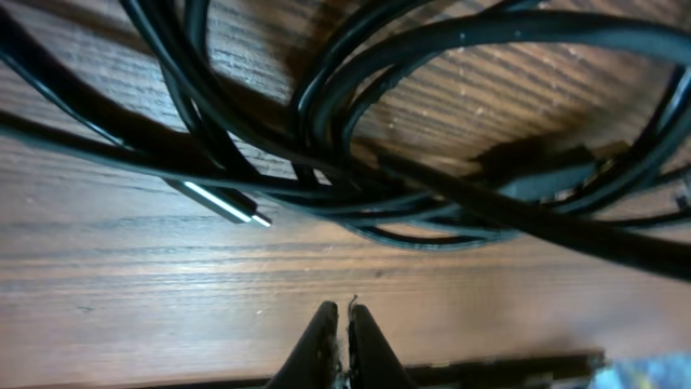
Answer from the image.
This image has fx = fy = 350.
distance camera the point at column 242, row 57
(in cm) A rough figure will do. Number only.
7

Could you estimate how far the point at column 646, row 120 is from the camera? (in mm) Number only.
112

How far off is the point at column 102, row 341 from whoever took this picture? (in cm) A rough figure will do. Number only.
17

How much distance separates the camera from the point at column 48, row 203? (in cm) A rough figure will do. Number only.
10

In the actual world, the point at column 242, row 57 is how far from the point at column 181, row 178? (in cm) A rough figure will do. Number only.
4

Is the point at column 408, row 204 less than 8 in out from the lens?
yes

